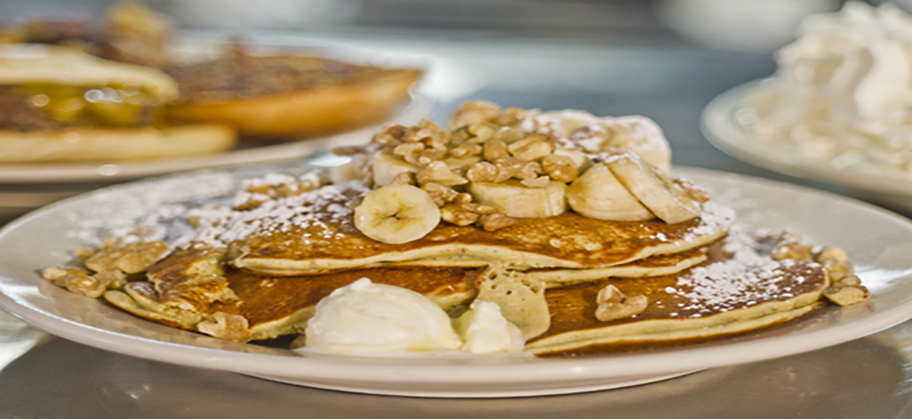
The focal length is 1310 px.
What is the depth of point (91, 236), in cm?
47.3
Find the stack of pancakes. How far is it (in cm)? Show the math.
Position in the image: (488, 268)
Opposite edges: (105, 295), (822, 278)
Size in the image = sqrt((822 - 105)^2 + (295 - 278)^2) = 717 px
True size ≈ 22.5 cm
Depth = focal length * true size / size in the image = 1310 * 22.5 / 717 = 41.1 cm
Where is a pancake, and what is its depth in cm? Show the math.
Position in the image: (509, 245)
Opposite edges: (224, 233), (724, 233)
Size in the image = 724 - 224 = 500 px
True size ≈ 15.9 cm
Depth = focal length * true size / size in the image = 1310 * 15.9 / 500 = 41.7 cm
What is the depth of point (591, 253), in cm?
40.9
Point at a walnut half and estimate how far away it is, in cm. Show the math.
Position in the image: (618, 304)
Opposite edges: (596, 301), (648, 305)
Size in the image = sqrt((648 - 596)^2 + (305 - 301)^2) = 52 px
True size ≈ 1.5 cm
Depth = focal length * true size / size in the image = 1310 * 1.5 / 52 = 37.8 cm
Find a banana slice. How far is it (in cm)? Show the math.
Position in the image: (522, 198)
Opposite edges: (469, 191), (565, 203)
Size in the image = sqrt((565 - 469)^2 + (203 - 191)^2) = 97 px
True size ≈ 3.2 cm
Depth = focal length * true size / size in the image = 1310 * 3.2 / 97 = 43.2 cm
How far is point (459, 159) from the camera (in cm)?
43.7
